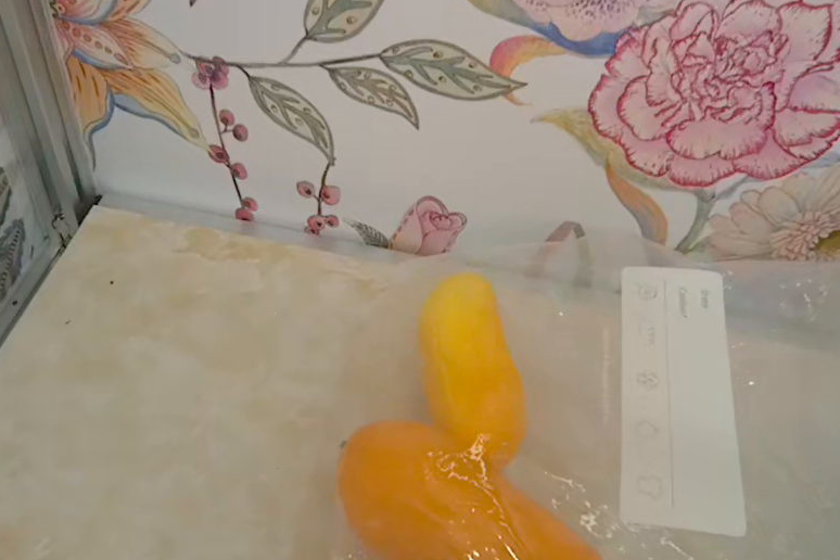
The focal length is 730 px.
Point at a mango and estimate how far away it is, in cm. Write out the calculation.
Pixel: (472, 374)
Edge pixels: (424, 388), (512, 361)
Apparent span = √((512 - 424)² + (388 - 361)²) = 92 px
Actual span ≈ 5.1 cm
Distance from the camera = focal length · actual span / apparent span = 730 · 5.1 / 92 = 40.5 cm
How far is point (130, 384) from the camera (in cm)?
43.9
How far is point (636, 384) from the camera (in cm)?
34.2
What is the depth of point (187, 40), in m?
0.462
